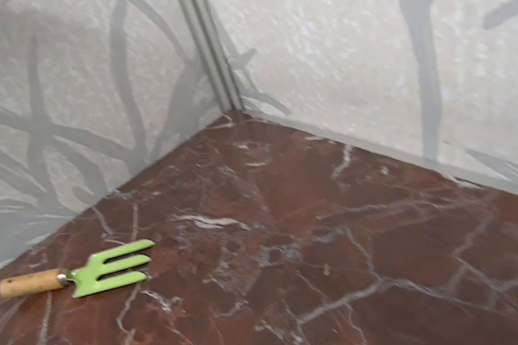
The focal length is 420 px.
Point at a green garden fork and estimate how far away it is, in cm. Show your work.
Pixel: (93, 278)
Endpoints: (12, 297), (148, 258)
Span in the image = √((148 − 12)² + (297 − 258)²) = 141 px
Actual span ≈ 17.8 cm
Distance from the camera = focal length × actual span / span in the image = 420 × 17.8 / 141 = 53.0 cm
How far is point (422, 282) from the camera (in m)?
0.34
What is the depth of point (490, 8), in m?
0.34
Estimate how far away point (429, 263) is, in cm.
34.8
